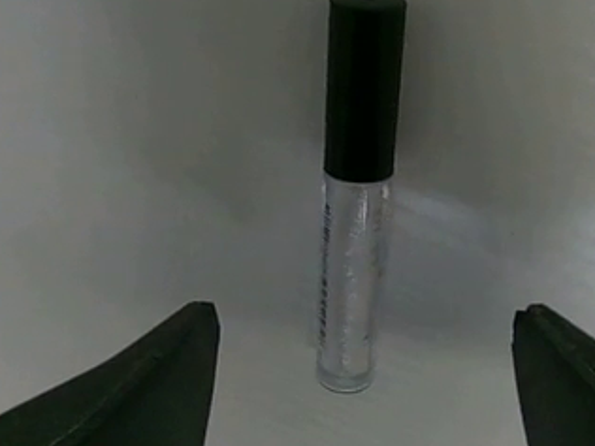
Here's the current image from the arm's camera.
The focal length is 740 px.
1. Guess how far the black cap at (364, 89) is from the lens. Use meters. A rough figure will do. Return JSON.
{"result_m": 0.13}
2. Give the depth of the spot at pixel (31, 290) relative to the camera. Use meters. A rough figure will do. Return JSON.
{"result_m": 0.19}
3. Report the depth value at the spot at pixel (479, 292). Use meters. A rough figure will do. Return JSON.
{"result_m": 0.16}
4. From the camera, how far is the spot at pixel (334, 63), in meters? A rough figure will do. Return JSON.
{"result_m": 0.13}
